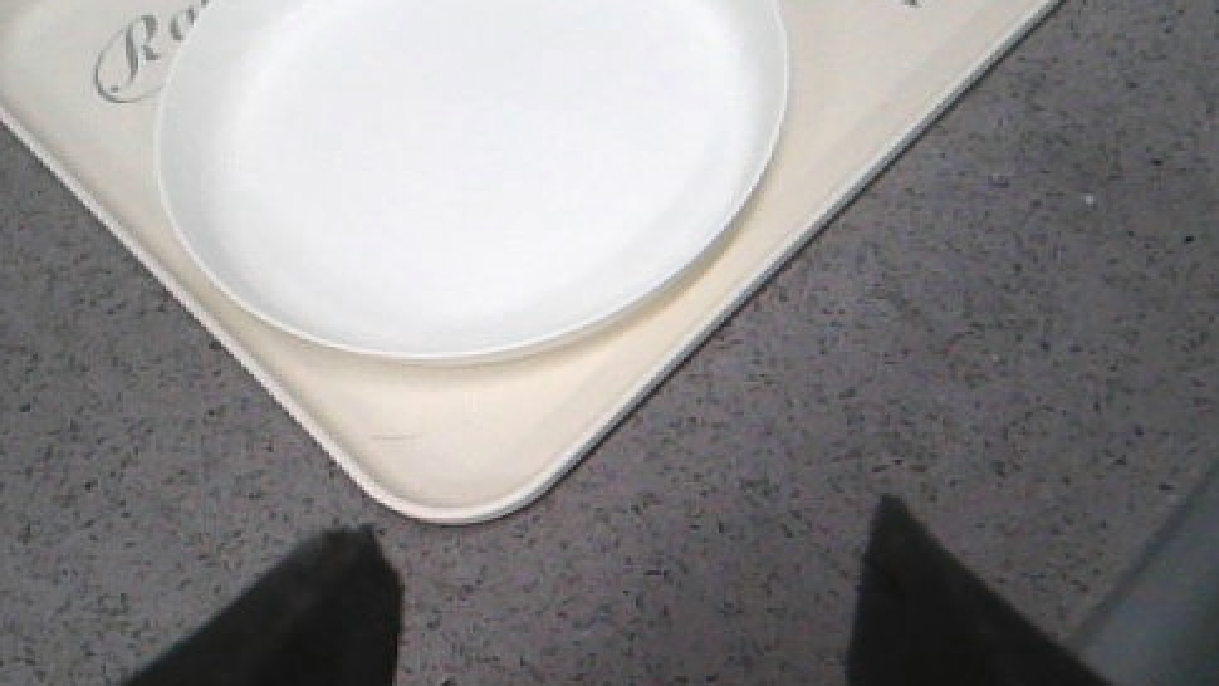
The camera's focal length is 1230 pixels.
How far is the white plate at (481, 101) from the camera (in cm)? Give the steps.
Real span ≈ 18.2 cm
Edge pixels: (159, 110), (782, 110)
Span in the image = 782 − 159 = 623 px
Distance = focal length × real span ÷ span in the image = 1230 × 18.2 ÷ 623 = 35.9 cm
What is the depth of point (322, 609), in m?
0.101
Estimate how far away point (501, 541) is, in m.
0.307
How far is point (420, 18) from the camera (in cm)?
39.3
